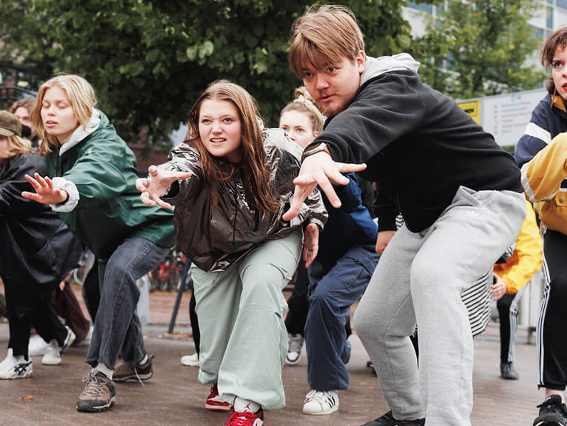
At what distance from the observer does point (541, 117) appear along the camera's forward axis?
3929mm

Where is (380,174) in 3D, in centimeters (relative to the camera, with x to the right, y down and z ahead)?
(41, -16, 326)

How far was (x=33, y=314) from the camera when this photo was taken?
255 inches

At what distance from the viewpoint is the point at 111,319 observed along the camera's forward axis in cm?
452

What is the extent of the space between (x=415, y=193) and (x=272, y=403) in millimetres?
1224

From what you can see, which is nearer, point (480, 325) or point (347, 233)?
point (480, 325)

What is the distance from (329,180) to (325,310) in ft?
8.43

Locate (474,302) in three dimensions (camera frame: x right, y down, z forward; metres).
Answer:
(0.94, 0.44, 3.81)

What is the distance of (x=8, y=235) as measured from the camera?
215 inches

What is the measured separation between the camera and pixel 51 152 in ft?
16.3

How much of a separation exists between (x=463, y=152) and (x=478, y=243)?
40 centimetres

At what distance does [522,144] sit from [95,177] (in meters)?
2.34

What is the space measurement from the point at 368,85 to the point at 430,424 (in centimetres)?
129

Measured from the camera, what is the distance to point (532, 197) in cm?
356

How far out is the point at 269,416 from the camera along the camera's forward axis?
4.45 meters

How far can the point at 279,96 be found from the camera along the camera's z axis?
11.4 meters

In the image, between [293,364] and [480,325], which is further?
[293,364]

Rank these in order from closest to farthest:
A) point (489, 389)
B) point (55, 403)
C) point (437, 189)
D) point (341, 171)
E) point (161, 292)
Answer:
point (341, 171) → point (437, 189) → point (55, 403) → point (489, 389) → point (161, 292)

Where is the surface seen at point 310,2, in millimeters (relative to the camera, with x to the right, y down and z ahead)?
(380, -2936, 10853)

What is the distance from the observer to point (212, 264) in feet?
13.2

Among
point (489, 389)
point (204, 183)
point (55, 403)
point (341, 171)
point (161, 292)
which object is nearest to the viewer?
point (341, 171)

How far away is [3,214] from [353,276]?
2414 millimetres

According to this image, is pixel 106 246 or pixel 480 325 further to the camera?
pixel 106 246
